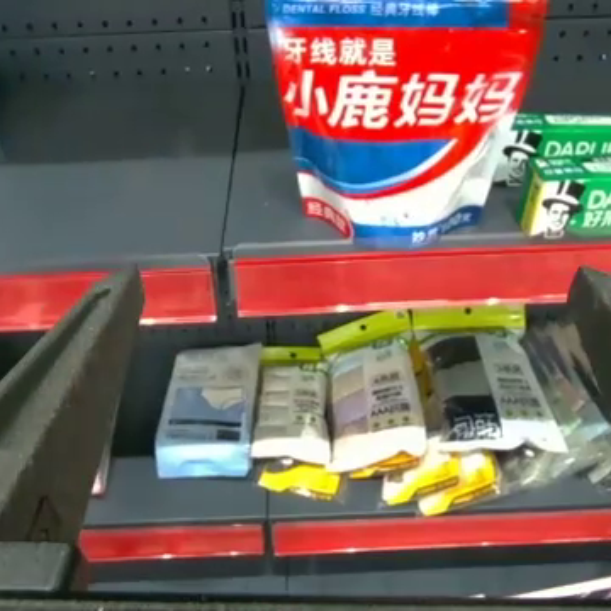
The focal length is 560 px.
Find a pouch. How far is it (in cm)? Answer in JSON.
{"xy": [406, 111], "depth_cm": 31.4}
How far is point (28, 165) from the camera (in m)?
0.477
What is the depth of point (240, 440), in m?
0.704
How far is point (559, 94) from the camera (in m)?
0.587
